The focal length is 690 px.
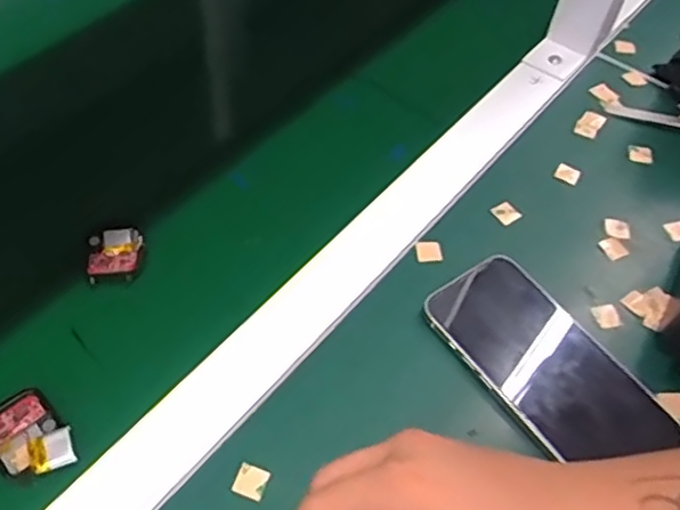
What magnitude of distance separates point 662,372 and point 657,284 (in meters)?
0.07

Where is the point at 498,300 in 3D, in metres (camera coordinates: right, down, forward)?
(0.095, 0.027, 0.429)

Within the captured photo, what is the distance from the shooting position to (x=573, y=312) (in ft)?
1.43

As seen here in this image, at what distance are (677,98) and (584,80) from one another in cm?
7.1

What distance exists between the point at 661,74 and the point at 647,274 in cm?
20.9

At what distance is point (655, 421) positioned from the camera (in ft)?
1.30

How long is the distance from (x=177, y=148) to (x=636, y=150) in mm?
666

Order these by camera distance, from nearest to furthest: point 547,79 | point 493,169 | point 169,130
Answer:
point 493,169 → point 547,79 → point 169,130

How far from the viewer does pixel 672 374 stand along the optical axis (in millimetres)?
421

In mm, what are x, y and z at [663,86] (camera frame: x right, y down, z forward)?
(263, -138, 579)

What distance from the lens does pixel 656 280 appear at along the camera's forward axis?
465mm

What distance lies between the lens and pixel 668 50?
599mm

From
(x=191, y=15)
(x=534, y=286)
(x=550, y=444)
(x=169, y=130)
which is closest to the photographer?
(x=550, y=444)

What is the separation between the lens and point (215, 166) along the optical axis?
1079mm

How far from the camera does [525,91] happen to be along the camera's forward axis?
581 mm

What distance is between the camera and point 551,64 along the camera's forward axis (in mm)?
583

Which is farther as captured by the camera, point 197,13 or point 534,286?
point 197,13

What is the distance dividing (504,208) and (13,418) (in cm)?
33.4

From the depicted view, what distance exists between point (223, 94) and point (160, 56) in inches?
5.17

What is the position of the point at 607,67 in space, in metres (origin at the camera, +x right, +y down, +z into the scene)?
(0.226, -0.159, 0.598)

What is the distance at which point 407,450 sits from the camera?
30.5 centimetres

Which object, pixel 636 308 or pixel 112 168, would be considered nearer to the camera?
pixel 636 308

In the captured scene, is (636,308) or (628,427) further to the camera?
(636,308)
